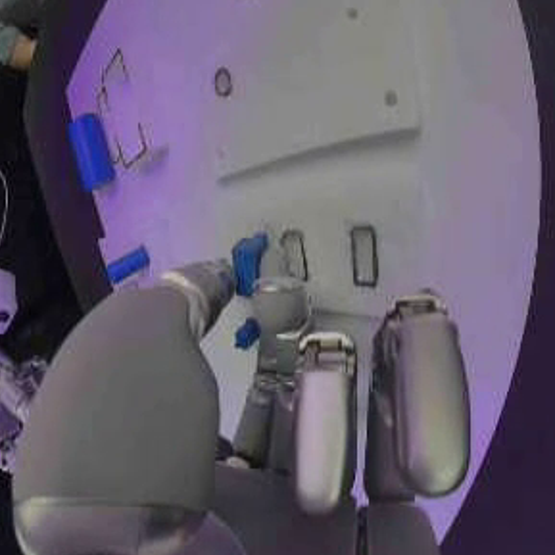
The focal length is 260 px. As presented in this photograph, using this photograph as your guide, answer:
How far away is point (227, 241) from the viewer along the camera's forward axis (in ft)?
0.539

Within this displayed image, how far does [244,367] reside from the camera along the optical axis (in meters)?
0.203

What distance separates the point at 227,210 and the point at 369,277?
0.293 ft

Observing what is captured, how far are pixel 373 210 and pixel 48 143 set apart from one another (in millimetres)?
468

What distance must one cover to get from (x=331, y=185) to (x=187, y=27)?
0.366ft

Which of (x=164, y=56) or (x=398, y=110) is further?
(x=164, y=56)

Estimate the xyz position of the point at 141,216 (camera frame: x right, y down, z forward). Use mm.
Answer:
(-119, -47, 209)

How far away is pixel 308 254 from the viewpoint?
5.32 inches

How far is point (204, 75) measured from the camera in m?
0.130

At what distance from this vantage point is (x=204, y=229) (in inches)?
6.83

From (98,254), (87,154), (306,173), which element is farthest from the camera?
(98,254)

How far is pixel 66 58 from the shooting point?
0.212 metres

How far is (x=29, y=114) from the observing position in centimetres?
31.4

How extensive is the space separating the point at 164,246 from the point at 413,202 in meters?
0.178

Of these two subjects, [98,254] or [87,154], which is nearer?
[87,154]

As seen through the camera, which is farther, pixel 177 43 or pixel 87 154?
pixel 87 154

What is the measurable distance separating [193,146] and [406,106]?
12.3 centimetres

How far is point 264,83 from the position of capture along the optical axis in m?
0.116

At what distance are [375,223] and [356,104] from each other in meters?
0.041

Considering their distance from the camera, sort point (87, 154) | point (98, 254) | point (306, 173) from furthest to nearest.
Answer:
point (98, 254)
point (87, 154)
point (306, 173)

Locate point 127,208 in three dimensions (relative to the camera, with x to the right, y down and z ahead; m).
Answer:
(-0.139, -0.056, 0.218)

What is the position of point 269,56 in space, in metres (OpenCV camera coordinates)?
(0.000, -0.084, 0.110)

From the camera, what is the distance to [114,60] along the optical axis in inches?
5.71
